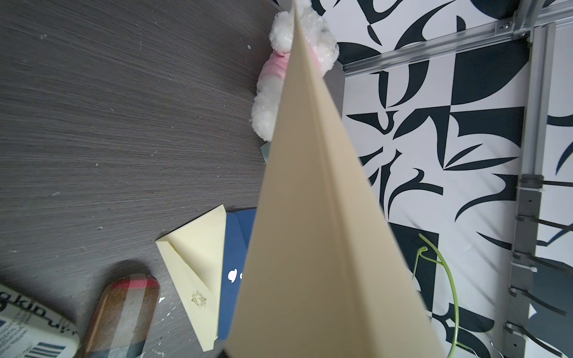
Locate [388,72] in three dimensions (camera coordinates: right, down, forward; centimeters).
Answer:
(31.4, -30.1, 64.9)

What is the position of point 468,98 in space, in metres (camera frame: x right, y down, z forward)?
(0.462, -0.181, 0.521)

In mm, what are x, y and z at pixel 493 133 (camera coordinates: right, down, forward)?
(495, -89, 489)

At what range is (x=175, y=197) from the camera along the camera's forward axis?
29.8cm

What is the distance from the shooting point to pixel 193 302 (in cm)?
31.7

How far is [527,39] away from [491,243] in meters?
0.446

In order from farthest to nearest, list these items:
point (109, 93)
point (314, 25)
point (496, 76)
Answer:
point (496, 76) > point (314, 25) > point (109, 93)

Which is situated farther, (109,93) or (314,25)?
(314,25)

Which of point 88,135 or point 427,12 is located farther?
point 427,12

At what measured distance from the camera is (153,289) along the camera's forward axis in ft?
0.844

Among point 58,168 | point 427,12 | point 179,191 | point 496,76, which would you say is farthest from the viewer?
point 496,76

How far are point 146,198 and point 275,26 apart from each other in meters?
0.295

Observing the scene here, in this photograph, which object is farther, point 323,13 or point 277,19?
point 323,13

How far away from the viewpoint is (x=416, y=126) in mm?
595

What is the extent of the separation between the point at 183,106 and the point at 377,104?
0.593 meters

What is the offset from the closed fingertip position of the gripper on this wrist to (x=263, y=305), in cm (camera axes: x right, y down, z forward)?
(-0.9, -1.4, -3.6)

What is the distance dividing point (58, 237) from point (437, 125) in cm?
76.9

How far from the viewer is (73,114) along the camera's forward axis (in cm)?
21.5

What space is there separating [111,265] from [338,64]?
0.711 meters

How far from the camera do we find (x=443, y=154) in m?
0.553

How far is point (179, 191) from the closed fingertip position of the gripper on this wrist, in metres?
0.268

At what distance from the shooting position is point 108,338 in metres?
0.224

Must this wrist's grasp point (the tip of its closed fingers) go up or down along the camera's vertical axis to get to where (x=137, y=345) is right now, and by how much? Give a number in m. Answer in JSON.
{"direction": "down", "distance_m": 0.147}

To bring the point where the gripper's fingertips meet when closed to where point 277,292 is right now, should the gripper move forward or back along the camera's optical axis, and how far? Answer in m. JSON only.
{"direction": "back", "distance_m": 0.039}

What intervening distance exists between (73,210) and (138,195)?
59 mm

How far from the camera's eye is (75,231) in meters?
0.222

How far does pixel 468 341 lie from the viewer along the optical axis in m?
0.505
